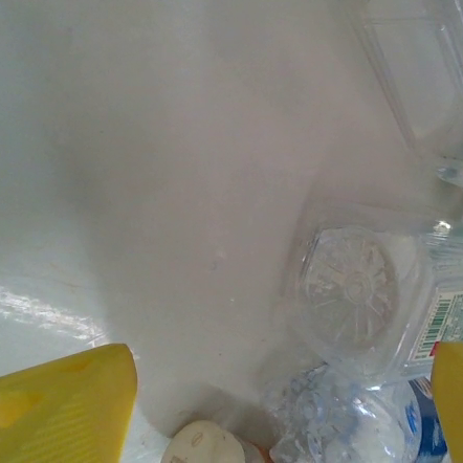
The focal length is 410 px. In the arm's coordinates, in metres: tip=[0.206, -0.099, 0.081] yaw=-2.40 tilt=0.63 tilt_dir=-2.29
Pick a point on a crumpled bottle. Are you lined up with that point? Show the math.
Crumpled bottle: pixel (349, 421)
Going straight down, the gripper lands at: (170, 256)
Error right in the picture: about 0.051 m
Error up in the picture: about -0.076 m
Picture right, in the arm's axes = (cos(yaw), sin(yaw)) = (cos(-2.40), sin(-2.40)) = (-0.737, -0.675)
Picture up, in the arm's axes = (-sin(yaw), cos(yaw)) = (0.675, -0.737)
Move = error right * picture right + error up * picture up = 0.051 * (-0.737, -0.675) + (-0.076) * (0.675, -0.737) = (-0.089, 0.022) m
Goal = tip + move = (0.206, -0.099) + (-0.089, 0.022) = (0.117, -0.077) m
Length of the move = sqrt((-0.089)^2 + 0.022^2) = 0.092 m
Lined up (within 0.02 m)? 0.092 >= 0.02, so no
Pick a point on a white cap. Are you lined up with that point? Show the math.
White cap: pixel (202, 447)
Going straight down, the gripper lands at: (170, 256)
Error right in the picture: about -0.003 m
Error up in the picture: about -0.079 m
Picture right, in the arm's axes = (cos(yaw), sin(yaw)) = (cos(-2.40), sin(-2.40)) = (-0.737, -0.675)
Picture up, in the arm's axes = (-sin(yaw), cos(yaw)) = (0.675, -0.737)
Move = error right * picture right + error up * picture up = -0.003 * (-0.737, -0.675) + (-0.079) * (0.675, -0.737) = (-0.051, 0.060) m
Goal = tip + move = (0.206, -0.099) + (-0.051, 0.060) = (0.155, -0.039) m
Length of the move = sqrt((-0.051)^2 + 0.060^2) = 0.079 m
Lined up (within 0.02 m)? 0.079 >= 0.02, so no
